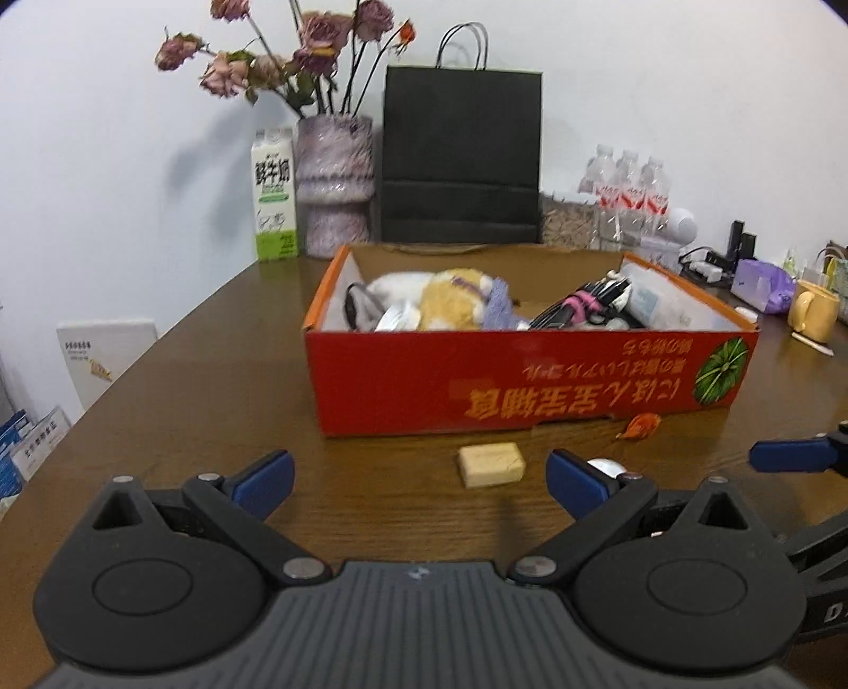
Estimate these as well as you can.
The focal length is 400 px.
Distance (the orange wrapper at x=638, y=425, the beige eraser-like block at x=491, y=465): 10.7 cm
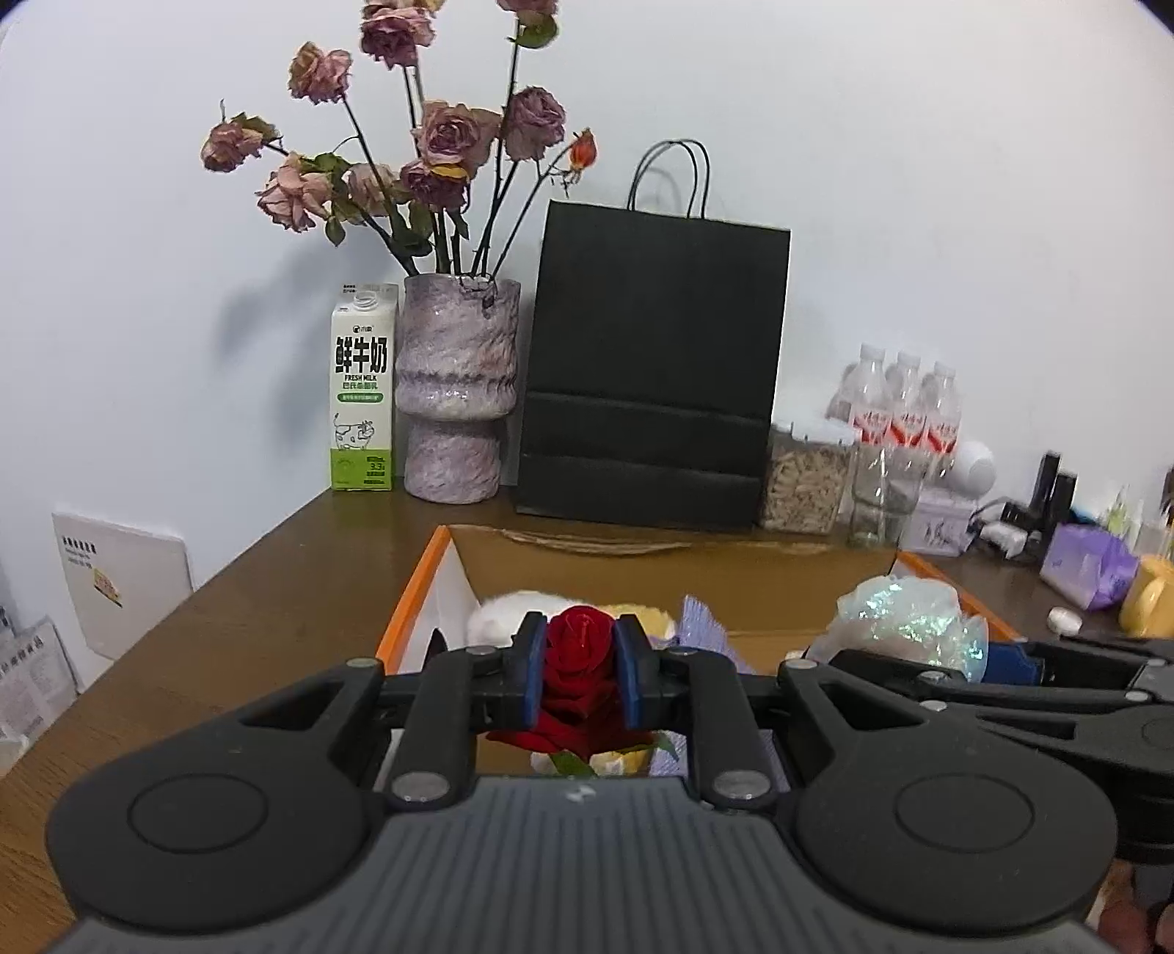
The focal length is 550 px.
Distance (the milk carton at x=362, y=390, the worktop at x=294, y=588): 26.0 cm
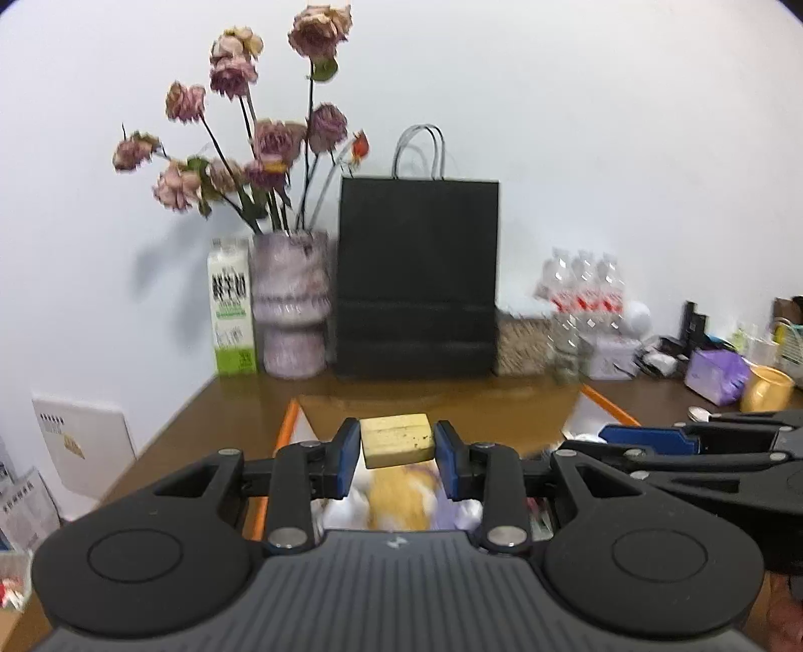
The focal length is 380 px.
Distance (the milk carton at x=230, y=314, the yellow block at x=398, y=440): 53.0 cm
